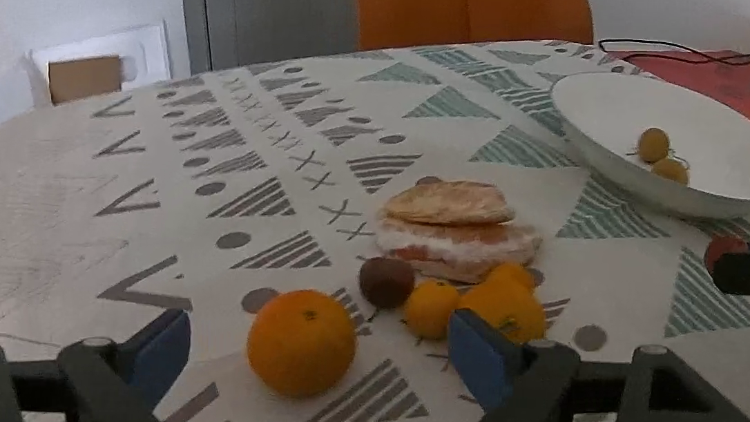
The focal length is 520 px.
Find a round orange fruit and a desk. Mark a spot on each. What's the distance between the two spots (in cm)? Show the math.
Round orange fruit: at (301, 342), depth ≈ 17.5 cm
Desk: at (51, 217), depth ≈ 29.3 cm
Difference in the image plane ≈ 16.8 cm
Depth difference = 29.3 − 17.5 = 11.8 cm
Distance = √(difference in the image plane² + depth difference²) = √(16.8² + 11.8²) = 20.5 cm
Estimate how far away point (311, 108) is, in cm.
41.2
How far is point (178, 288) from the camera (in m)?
0.240
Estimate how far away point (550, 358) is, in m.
0.091
